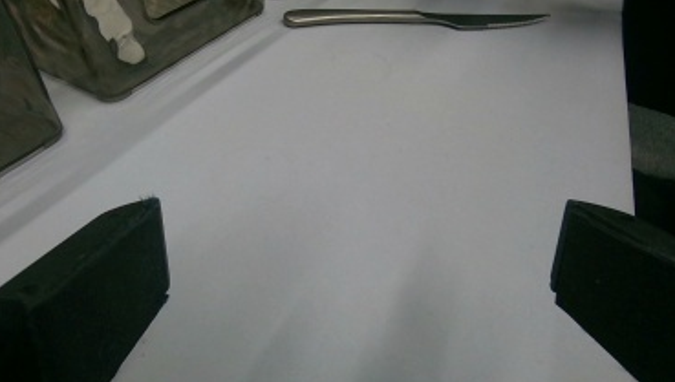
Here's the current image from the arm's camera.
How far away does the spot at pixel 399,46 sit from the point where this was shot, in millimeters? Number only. 289
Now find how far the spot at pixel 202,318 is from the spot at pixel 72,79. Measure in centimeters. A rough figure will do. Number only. 16
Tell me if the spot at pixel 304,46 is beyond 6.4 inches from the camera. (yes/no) Yes.
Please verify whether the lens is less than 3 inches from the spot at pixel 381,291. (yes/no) No.
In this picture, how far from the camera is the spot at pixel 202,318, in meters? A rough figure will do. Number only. 0.14
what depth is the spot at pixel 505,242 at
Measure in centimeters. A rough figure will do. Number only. 18
